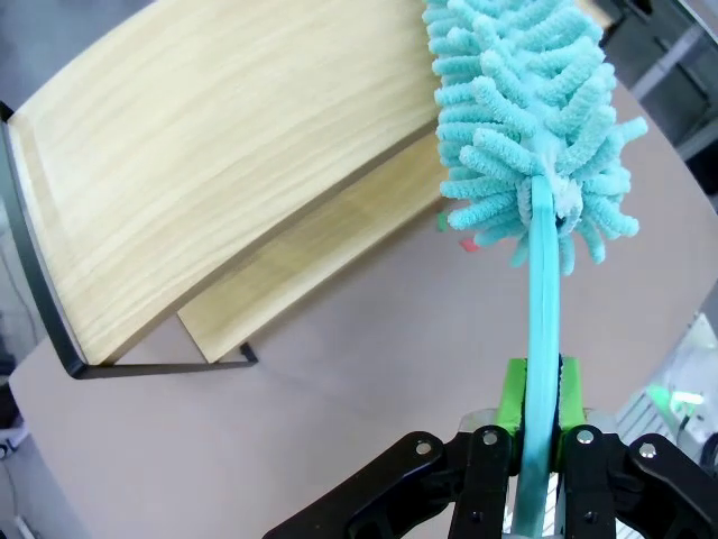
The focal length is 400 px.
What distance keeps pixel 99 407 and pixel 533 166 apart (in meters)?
0.495

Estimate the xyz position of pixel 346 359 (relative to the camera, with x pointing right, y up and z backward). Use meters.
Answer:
(-0.027, -0.088, -0.510)

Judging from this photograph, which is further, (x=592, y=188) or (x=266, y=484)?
(x=266, y=484)

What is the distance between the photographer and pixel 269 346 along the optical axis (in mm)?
482

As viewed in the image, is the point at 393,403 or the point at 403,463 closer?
the point at 403,463

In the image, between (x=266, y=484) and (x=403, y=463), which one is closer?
(x=403, y=463)

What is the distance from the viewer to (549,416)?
116 millimetres

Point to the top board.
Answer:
(226, 147)

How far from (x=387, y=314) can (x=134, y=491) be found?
0.400 metres

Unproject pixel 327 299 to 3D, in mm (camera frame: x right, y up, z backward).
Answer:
(-52, -11, -520)

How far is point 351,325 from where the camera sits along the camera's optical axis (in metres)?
0.523

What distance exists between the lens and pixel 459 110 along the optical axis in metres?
0.157

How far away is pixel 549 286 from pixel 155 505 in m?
0.482

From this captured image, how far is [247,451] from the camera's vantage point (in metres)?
0.444

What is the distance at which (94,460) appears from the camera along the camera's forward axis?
37.7cm

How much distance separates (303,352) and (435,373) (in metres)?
0.185

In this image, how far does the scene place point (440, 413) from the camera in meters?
0.533

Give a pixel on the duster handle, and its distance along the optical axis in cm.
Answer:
(544,338), 12.4 cm

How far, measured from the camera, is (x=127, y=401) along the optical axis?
1.345 feet
